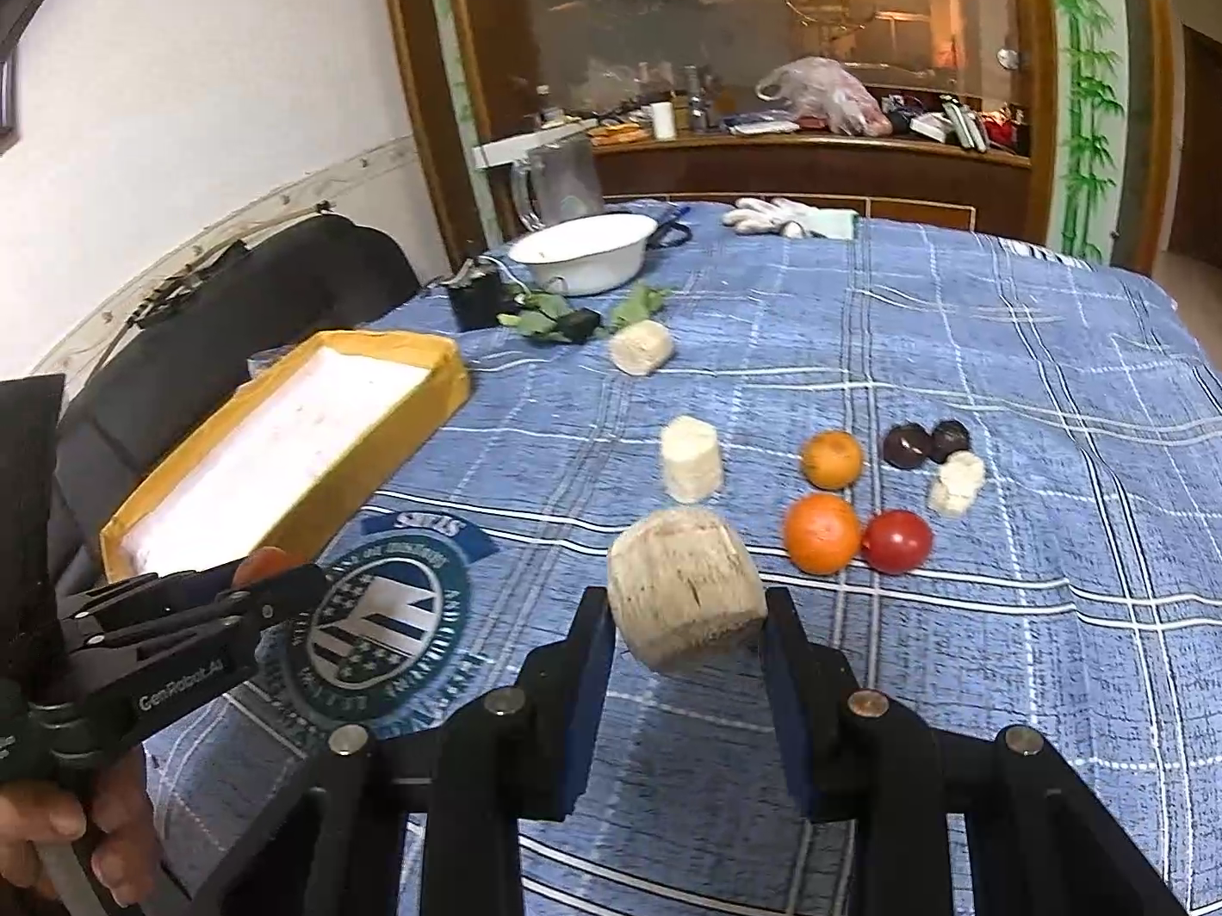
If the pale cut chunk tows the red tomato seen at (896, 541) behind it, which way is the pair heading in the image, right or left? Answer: left
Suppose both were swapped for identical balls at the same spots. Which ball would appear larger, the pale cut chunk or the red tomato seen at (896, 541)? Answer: the pale cut chunk
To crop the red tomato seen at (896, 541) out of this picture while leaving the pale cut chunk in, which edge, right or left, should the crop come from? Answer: right
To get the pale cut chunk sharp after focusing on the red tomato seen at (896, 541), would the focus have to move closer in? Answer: yes
